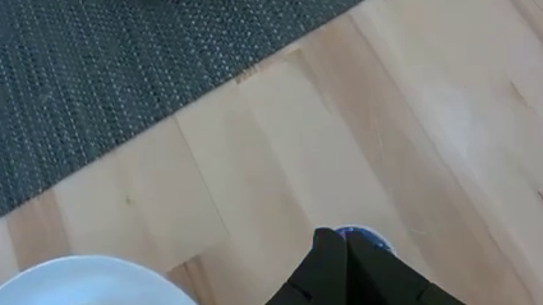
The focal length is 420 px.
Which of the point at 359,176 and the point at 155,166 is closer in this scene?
the point at 359,176

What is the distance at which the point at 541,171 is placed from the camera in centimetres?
20.2

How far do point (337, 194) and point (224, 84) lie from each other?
9.8cm

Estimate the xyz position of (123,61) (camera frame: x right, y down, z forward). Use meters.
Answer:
(-0.097, -0.059, 0.284)

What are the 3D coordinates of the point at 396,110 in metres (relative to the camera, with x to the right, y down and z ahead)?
(0.070, -0.024, 0.229)

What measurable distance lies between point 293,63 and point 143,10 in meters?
0.11

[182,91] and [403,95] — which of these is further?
[182,91]

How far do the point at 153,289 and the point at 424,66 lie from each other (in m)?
0.19

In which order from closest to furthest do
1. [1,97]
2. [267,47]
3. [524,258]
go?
1. [524,258]
2. [267,47]
3. [1,97]

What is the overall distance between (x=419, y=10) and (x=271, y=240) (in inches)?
6.20

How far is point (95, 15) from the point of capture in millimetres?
300

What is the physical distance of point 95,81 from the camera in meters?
0.29

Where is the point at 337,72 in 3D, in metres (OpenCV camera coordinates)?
(0.039, -0.047, 0.244)

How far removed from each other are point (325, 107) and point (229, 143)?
0.06m

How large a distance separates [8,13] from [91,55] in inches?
3.30

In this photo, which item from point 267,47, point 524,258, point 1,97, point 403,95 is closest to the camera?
point 524,258

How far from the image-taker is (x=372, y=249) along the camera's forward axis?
9.0 centimetres

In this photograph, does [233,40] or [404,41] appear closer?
[404,41]

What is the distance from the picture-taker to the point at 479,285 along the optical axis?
19.7 cm

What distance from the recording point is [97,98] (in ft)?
0.93

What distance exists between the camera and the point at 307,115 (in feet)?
0.80

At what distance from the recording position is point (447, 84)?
22.5 cm

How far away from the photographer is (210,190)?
0.812 ft
